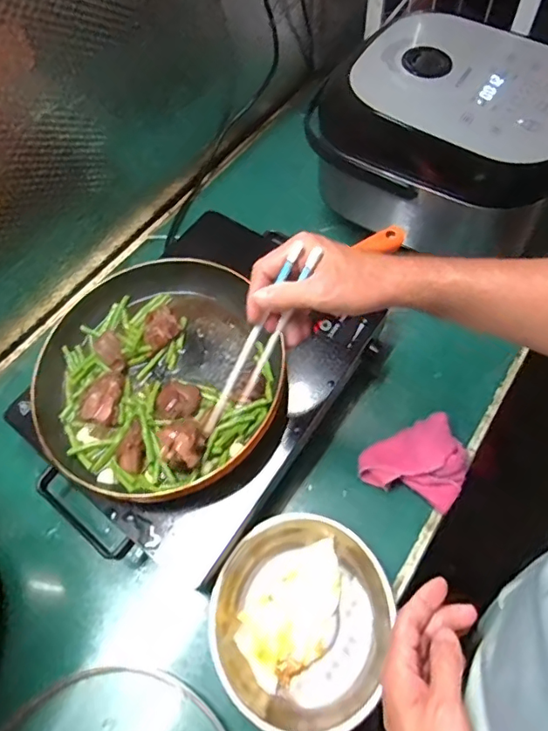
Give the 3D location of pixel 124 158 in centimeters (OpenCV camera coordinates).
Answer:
(-22.6, -31.4, 73.7)

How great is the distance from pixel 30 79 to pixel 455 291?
516 millimetres

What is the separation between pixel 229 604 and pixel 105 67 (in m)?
0.662

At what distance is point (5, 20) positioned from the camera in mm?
478

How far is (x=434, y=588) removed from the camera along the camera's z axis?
0.481 meters

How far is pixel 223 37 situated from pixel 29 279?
494mm

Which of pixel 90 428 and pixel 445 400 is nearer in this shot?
pixel 90 428

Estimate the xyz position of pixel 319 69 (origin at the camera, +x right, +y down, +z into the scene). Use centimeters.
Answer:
(9.5, -61.0, 96.8)

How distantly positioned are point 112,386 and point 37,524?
0.270 m

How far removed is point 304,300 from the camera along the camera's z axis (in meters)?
0.412

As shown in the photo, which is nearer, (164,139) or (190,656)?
(190,656)

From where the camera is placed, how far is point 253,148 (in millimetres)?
962

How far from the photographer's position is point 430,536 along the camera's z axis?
0.628 meters

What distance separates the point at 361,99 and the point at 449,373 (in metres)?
0.373

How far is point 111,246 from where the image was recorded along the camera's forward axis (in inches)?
32.35

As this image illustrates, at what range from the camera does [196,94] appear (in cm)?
80.9

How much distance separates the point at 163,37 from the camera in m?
0.675

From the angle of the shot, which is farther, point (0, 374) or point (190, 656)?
point (0, 374)

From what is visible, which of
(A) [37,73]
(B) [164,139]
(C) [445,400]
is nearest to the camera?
(A) [37,73]

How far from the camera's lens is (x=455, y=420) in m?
0.695

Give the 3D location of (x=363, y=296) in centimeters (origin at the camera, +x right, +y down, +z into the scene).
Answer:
(7.1, -5.8, 40.6)

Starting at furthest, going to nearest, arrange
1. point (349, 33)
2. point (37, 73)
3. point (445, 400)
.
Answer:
point (349, 33), point (445, 400), point (37, 73)

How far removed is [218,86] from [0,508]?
2.367 ft
